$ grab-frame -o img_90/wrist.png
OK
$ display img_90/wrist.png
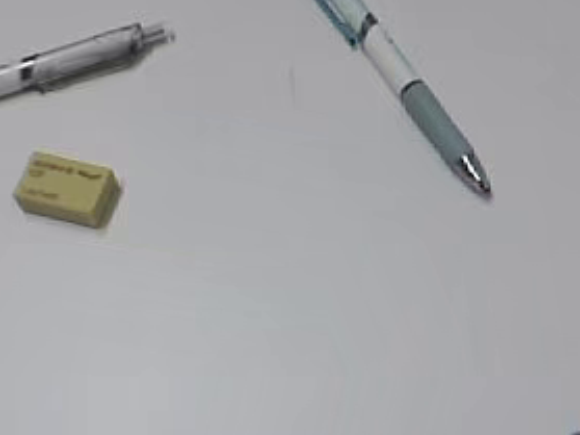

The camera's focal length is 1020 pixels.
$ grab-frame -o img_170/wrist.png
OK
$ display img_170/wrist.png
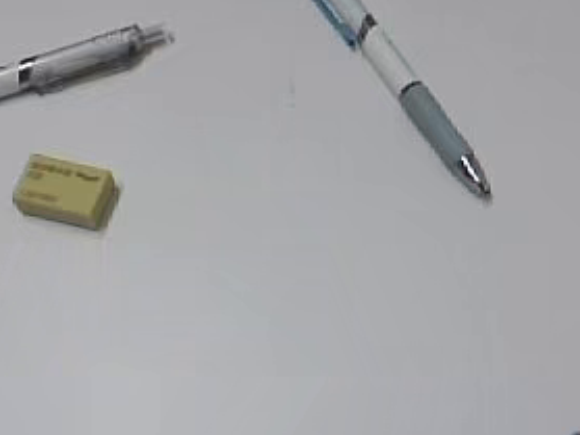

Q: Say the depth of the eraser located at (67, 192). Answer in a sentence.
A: I'd say 15.0 inches.
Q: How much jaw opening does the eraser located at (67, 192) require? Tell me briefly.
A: The eraser located at (67, 192): about 0.9 inches.
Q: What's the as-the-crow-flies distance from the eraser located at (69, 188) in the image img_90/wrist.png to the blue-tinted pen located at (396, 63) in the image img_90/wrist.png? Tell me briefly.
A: About 5.4 inches apart.
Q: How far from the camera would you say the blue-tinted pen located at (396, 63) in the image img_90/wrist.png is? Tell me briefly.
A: 16.1 inches from the camera.
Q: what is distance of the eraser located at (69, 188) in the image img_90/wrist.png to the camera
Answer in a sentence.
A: The eraser located at (69, 188) in the image img_90/wrist.png sits about 15.1 inches away.
